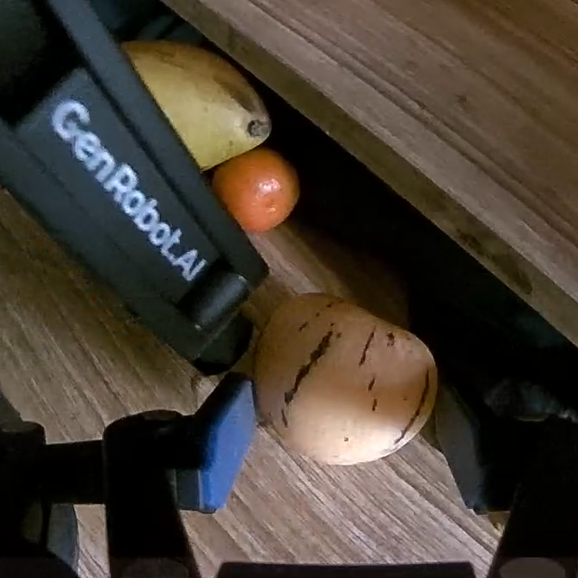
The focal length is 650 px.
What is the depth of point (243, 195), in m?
0.205
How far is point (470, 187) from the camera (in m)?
0.162
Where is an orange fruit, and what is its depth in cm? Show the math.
Position in the image: (259, 187)
Opposite edges: (238, 156), (281, 221)
Apparent size = sqrt((281 - 238)^2 + (221 - 156)^2) = 78 px
Physical size ≈ 2.6 cm
Distance from the camera = focal length * physical size / apparent size = 650 * 2.6 / 78 = 21.7 cm
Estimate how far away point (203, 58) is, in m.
0.196
